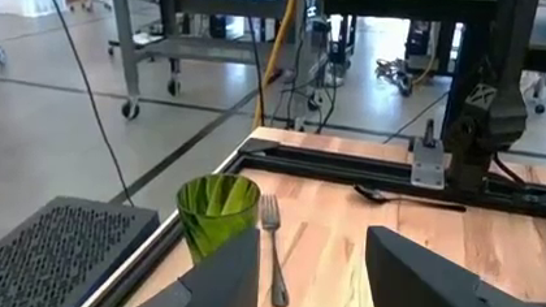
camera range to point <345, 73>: 392.6 cm
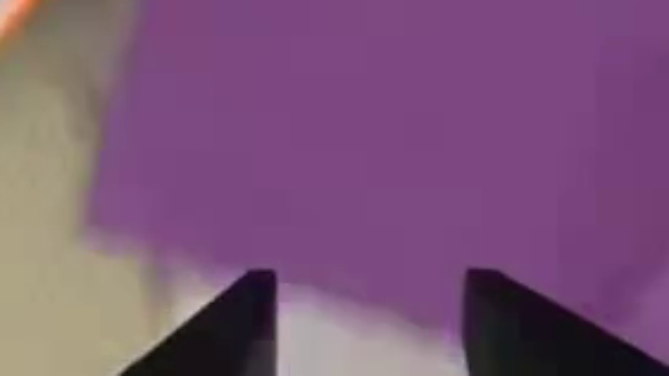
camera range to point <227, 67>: 15.0 cm
